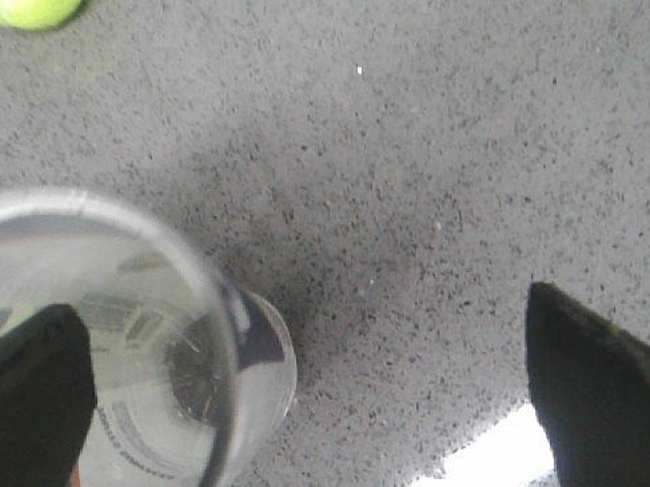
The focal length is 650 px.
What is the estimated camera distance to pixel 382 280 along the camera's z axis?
0.327 meters

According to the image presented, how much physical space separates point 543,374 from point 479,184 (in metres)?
0.236

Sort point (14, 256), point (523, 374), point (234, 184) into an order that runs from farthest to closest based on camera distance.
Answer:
point (234, 184)
point (523, 374)
point (14, 256)

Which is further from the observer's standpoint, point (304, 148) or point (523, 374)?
point (304, 148)

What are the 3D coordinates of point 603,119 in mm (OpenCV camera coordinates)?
(141, -63, 335)

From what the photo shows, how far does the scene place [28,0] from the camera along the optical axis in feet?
1.041

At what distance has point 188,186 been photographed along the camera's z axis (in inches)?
13.43

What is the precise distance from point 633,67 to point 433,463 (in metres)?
0.222

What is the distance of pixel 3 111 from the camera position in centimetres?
35.3

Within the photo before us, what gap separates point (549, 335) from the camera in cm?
10.4

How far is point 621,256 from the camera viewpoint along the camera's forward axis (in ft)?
1.062

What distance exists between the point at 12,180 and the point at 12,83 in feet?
0.186

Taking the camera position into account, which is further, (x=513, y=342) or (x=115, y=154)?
(x=115, y=154)

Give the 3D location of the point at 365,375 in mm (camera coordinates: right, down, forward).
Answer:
(19, 63, 320)

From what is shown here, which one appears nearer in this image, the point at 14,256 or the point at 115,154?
the point at 14,256

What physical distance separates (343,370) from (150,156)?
150mm

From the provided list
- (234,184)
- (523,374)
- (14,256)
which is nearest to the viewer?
(14,256)

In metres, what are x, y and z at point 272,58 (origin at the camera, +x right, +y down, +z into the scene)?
(-0.028, -0.101, 0.351)

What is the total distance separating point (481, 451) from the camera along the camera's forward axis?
31.2 cm

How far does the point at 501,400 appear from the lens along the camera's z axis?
12.41 inches

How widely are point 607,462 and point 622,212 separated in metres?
0.266

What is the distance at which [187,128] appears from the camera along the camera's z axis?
0.347 m

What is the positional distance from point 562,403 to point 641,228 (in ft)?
0.838
